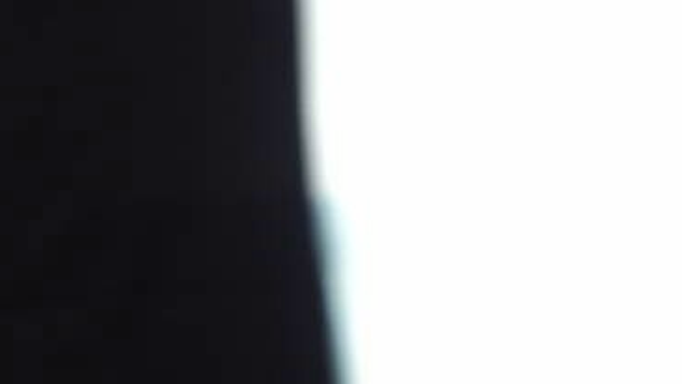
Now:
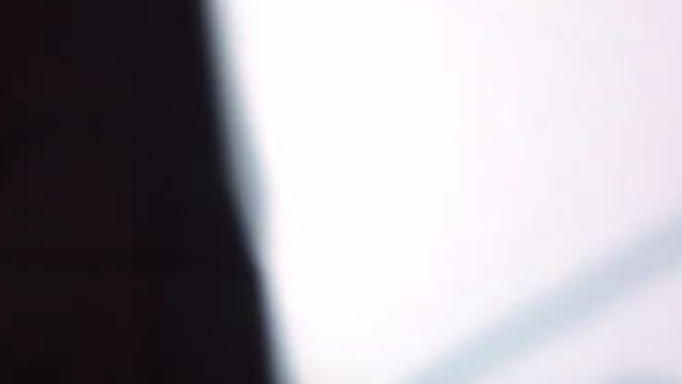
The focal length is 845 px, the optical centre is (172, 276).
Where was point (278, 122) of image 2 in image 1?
[370, 225]
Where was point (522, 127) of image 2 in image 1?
[485, 227]
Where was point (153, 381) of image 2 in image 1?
[284, 365]
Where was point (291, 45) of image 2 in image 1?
[379, 191]
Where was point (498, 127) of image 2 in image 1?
[474, 228]
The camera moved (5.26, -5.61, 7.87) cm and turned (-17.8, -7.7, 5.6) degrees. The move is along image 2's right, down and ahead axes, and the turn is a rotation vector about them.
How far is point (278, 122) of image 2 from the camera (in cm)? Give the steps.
In image 1: (370, 225)
Lens distortion: small
With the camera's turn undone = (370, 225) rotated by (17.8, 7.7, -5.6) degrees = (495, -90)
Disparity in x = 495 - 278 = 217 px
Pixels from centre = 495 - 172 = 323 px
Depth = (focal length · move right - pixels from centre · move ahead) / disparity = (845 · 5.26 - 323 · 7.87) / 217 = (4444.7 - 2542.01) / 217 = 1902.69 / 217 = 8.8 cm
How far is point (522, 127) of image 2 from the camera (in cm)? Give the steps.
In image 1: (485, 227)
Lens distortion: small
With the camera's turn undone = (485, 227) rotated by (17.8, 7.7, -5.6) degrees = (633, -105)
Disparity in y = -105 - 127 = -232 px
Pixels from centre = -105 - 276 = -381 px
Depth = (focal length · move down - pixels from centre · move ahead) / disparity = (845 · (-5.61) - (-381) · 7.87) / (-232) = (-4740.45 - (-2998.47)) / (-232) = -1741.98 / (-232) = 7.5 cm
